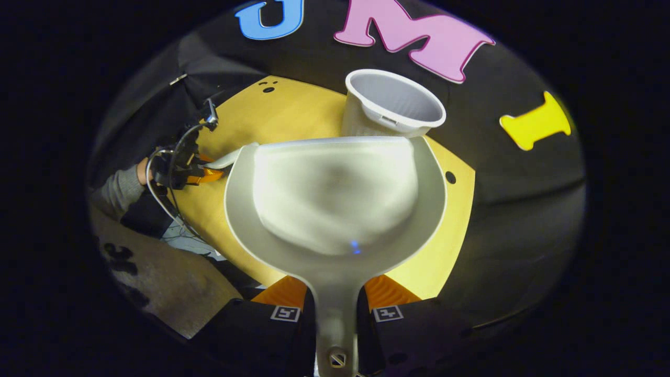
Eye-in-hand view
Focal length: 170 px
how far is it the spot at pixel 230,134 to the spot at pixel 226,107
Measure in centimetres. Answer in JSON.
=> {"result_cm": 23.0}
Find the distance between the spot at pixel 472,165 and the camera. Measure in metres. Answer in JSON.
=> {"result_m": 0.501}
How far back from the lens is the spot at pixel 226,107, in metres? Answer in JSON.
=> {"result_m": 0.534}
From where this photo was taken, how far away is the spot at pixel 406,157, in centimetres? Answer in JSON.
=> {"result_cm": 16.9}
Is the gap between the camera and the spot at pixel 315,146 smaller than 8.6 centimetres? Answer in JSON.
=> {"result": false}
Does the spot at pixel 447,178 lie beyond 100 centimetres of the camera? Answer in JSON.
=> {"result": false}
